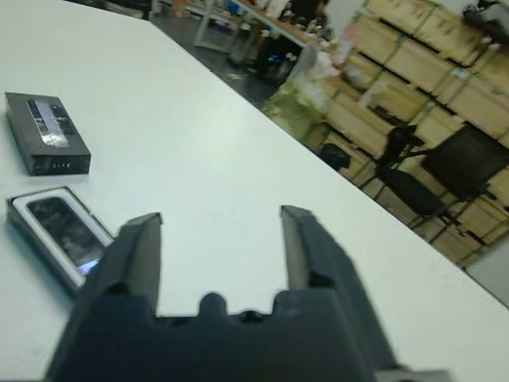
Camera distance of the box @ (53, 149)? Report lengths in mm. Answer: approx. 270 mm
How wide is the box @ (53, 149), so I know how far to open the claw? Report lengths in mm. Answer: approx. 60 mm
